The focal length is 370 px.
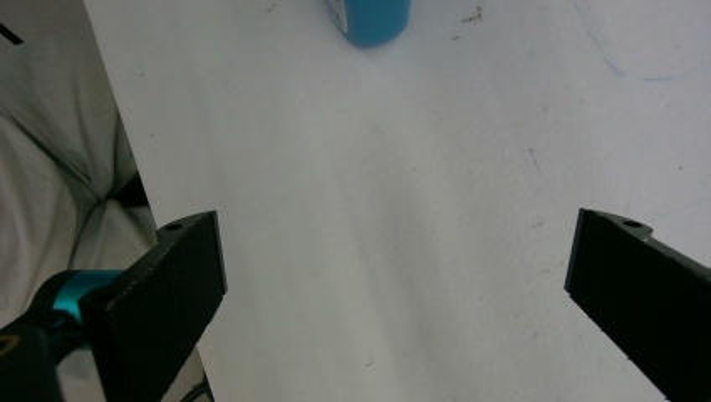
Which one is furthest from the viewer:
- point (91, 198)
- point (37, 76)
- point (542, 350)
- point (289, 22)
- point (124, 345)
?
point (91, 198)

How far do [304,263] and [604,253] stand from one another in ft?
0.567

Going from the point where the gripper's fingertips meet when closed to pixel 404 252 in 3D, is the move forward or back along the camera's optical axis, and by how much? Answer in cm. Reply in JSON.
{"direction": "forward", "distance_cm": 11.0}

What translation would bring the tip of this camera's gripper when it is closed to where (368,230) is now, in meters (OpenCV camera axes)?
(-0.001, 0.012, 0.113)

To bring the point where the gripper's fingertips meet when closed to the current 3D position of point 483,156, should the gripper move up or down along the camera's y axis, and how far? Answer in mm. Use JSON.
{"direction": "up", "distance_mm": 33}

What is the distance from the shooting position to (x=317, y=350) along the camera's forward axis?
22.4 cm

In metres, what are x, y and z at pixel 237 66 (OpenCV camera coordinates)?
(-0.078, -0.090, 0.242)

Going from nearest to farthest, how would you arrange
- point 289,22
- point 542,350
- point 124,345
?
point 124,345, point 542,350, point 289,22

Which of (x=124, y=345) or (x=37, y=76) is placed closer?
(x=124, y=345)

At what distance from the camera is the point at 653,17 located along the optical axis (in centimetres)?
21.9

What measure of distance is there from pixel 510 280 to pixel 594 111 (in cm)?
11.4

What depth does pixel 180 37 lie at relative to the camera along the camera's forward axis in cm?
24.8

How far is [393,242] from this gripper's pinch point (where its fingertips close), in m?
0.114

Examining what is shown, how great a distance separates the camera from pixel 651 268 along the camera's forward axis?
0.070 metres

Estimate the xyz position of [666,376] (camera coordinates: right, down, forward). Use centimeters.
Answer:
(5.8, 3.3, 6.8)

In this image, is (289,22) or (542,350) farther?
(289,22)

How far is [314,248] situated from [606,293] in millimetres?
168

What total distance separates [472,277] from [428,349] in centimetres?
5.0

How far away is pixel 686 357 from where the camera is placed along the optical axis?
0.211 ft

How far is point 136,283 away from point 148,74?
0.766 ft

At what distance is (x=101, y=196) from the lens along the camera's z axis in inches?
17.49

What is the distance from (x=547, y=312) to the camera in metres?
0.212

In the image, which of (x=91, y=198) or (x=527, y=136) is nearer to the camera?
(x=527, y=136)

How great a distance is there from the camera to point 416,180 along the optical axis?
22.5 centimetres

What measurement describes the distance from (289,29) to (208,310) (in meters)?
0.205

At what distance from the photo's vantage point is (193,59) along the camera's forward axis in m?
0.246

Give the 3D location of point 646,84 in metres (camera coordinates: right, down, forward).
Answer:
(0.174, -0.069, 0.216)
